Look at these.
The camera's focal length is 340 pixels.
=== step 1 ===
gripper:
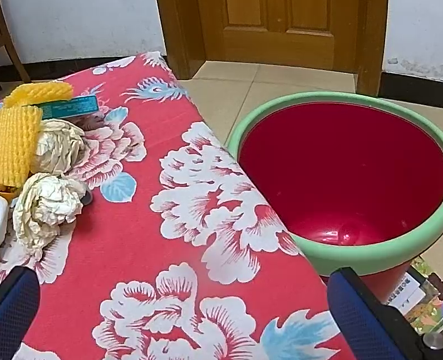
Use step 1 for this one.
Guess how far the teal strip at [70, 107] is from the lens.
0.330 m or so.
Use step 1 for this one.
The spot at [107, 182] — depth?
0.298 m, roughly.
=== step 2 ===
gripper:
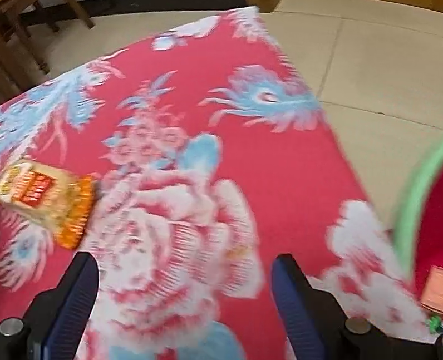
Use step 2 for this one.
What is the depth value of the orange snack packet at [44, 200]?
It's roughly 0.207 m from the lens.
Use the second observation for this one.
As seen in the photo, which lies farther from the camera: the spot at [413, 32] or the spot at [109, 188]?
That's the spot at [413, 32].
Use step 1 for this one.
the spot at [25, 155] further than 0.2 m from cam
Yes.
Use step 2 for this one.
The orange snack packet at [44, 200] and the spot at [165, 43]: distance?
Close to 0.201 m.
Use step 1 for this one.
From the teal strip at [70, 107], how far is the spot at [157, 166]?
Somewhere around 0.121 m.
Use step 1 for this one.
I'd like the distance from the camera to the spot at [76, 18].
It's about 1.538 m away.
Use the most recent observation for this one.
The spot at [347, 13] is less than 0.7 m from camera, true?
No.
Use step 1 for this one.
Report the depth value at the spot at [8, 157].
The depth is 0.261 m.
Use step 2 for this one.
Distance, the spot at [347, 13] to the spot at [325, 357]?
Best guess: 1.424 m.
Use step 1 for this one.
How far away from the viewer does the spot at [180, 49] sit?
About 1.524 m.
